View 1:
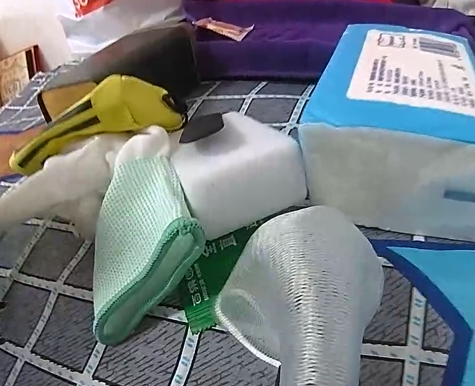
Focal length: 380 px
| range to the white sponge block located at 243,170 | 15.0 centimeters |
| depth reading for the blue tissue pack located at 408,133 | 13.4 centimeters |
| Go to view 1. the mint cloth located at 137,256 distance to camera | 14.4 centimeters |
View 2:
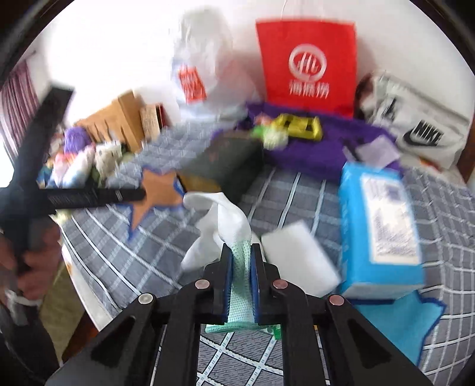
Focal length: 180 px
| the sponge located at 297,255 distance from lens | 15.7 centimeters |
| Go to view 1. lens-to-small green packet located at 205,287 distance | 15.5 centimeters |
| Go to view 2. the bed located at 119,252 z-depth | 23.1 centimeters |
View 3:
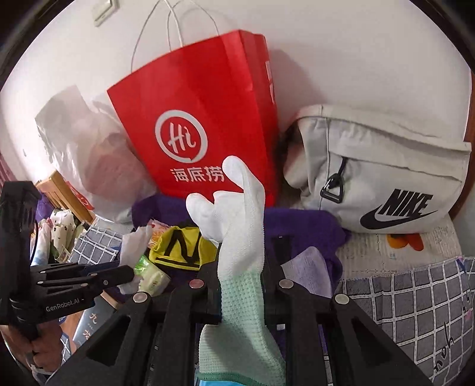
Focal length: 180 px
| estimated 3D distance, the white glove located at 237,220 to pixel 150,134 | 21.9 centimeters |
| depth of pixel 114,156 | 28.8 centimeters |
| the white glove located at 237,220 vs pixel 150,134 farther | pixel 150,134 |
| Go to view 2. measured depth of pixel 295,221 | 23.0 centimeters |
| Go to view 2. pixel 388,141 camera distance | 25.6 centimeters |
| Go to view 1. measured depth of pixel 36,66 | 82.1 centimeters |
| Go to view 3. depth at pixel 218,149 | 23.1 centimeters |
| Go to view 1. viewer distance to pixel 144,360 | 14.0 centimeters |
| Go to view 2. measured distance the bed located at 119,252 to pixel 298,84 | 49.9 centimeters |
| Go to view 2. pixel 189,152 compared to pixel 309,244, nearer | pixel 309,244 |
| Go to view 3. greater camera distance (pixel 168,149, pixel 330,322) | pixel 168,149 |
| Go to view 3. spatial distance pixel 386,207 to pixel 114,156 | 46.1 centimeters |
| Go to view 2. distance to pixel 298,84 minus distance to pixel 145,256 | 13.1 centimeters |
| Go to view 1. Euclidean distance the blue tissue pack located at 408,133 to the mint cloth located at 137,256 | 11.4 centimeters |
